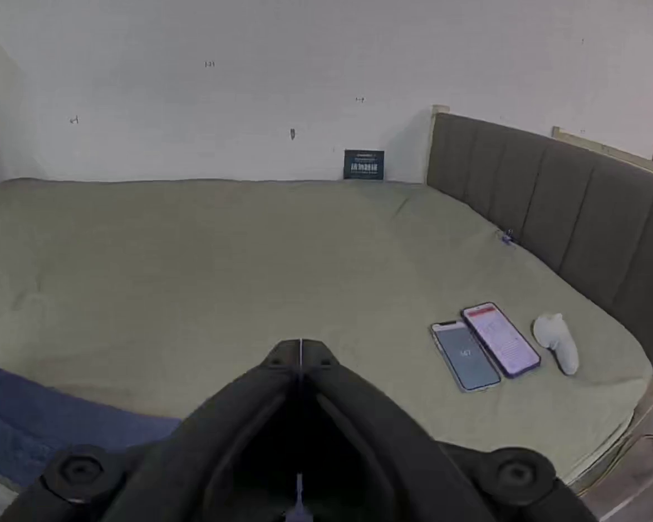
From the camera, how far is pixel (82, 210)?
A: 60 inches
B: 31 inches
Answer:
B: 31 inches
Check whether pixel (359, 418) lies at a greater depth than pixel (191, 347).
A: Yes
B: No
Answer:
B: No
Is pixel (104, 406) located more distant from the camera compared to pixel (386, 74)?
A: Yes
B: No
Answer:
B: No
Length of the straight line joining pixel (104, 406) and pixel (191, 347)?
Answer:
6 inches
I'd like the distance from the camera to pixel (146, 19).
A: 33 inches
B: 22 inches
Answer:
A: 33 inches
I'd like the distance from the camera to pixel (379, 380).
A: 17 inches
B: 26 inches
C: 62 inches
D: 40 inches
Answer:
A: 17 inches
